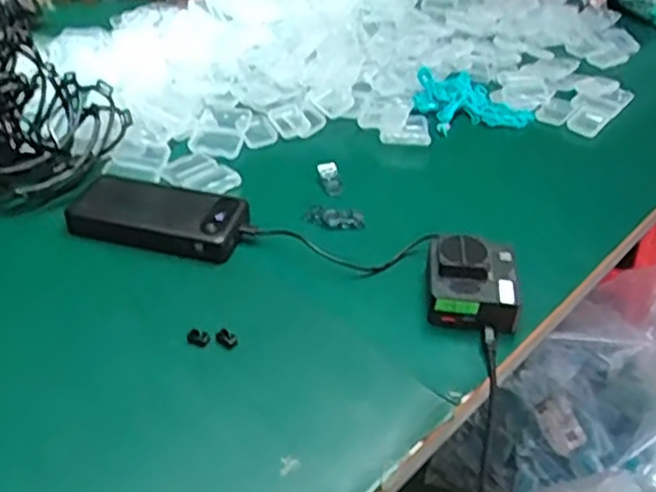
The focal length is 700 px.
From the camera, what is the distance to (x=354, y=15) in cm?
105.5

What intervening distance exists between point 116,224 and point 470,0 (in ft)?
2.532

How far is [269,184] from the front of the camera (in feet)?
2.373

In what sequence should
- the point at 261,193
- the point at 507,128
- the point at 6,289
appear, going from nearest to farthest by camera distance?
the point at 6,289, the point at 261,193, the point at 507,128

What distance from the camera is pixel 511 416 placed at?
125.8cm

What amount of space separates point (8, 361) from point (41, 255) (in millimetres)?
121

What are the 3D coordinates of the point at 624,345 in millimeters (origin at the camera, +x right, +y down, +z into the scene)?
(533, 178, 1253)

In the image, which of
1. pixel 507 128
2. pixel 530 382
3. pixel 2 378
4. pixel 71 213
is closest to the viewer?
pixel 2 378

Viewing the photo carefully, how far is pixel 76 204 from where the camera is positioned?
2.124 ft

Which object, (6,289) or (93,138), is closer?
(6,289)

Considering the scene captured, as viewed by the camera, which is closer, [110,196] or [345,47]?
[110,196]

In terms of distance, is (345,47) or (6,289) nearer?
(6,289)

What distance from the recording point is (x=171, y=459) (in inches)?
18.60

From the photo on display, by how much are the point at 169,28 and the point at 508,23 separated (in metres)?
0.496

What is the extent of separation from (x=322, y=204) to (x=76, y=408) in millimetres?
304

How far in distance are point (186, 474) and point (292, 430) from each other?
0.259ft

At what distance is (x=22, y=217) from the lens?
0.664 metres

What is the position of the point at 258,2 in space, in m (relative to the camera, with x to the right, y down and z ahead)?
(-0.107, -0.375, 1.075)

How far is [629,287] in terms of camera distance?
1360 mm

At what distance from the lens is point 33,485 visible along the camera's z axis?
0.451m

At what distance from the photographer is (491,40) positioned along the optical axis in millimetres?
1001

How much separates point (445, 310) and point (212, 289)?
19.3 cm

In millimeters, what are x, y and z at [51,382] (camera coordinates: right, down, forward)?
(-203, 100, 512)
